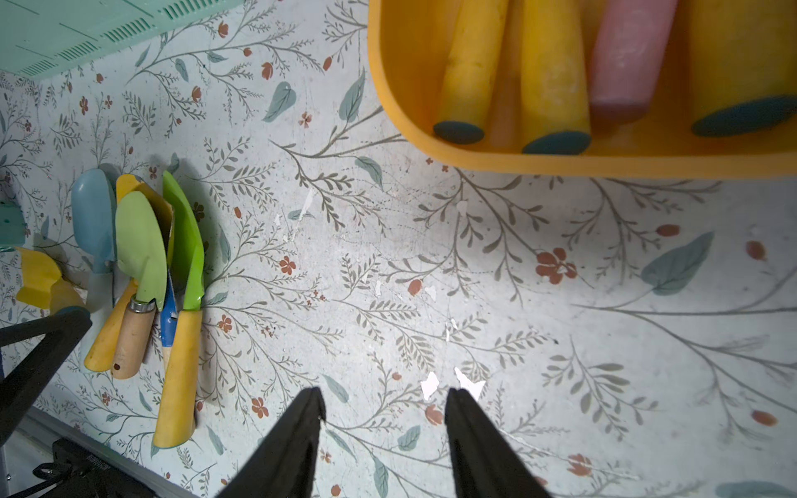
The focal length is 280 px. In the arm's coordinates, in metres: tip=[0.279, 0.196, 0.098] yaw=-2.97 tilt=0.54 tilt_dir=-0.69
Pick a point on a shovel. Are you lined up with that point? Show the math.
Shovel: at (175, 413)
Where the gripper would land: (439, 320)
Error right in the picture ≈ -0.206 m
Error up in the picture ≈ -0.086 m
Picture right, in the arm's axes = (cos(yaw), sin(yaw)) = (cos(-2.97), sin(-2.97)) = (-0.985, -0.171)
Picture up, in the arm's axes = (-sin(yaw), cos(yaw)) = (0.171, -0.985)
Move = error right × picture right + error up × picture up = -0.206 × (-0.985, -0.171) + (-0.086) × (0.171, -0.985) = (0.188, 0.120) m
Goal = tip + move = (0.279, 0.196) + (0.188, 0.120) = (0.467, 0.316) m
Distance to move = √(0.188² + 0.120²) = 0.223 m
Lined up (within 0.02 m)? 0.223 ≥ 0.02, so no
